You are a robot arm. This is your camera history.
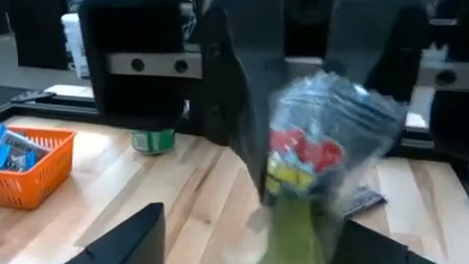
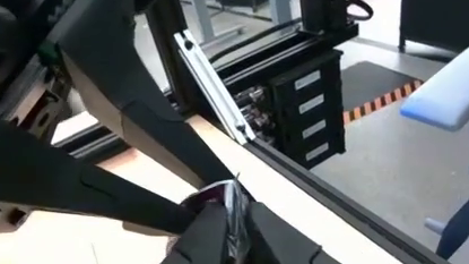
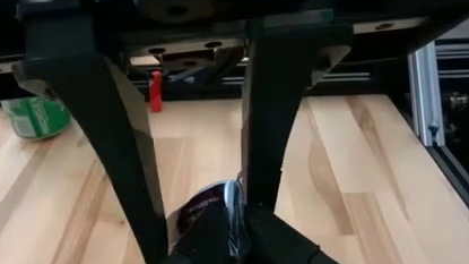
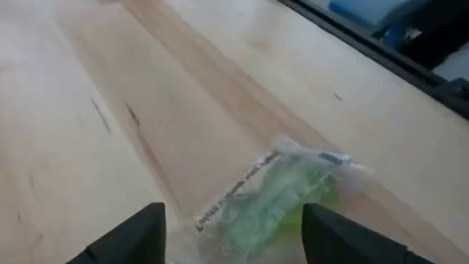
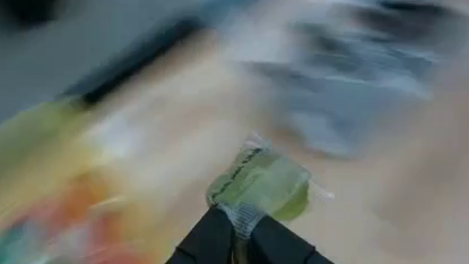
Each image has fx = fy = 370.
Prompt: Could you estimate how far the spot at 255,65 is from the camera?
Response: 326 millimeters

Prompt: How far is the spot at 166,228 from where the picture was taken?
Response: 238 millimeters

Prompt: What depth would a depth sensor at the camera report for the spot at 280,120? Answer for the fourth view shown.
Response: 164 millimeters

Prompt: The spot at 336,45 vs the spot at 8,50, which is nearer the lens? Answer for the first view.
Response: the spot at 336,45

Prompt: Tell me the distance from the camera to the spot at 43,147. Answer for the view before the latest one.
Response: 137 millimeters

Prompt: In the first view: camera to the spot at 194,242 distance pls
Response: 362 millimeters

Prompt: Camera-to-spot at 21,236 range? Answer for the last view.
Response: 234 millimeters

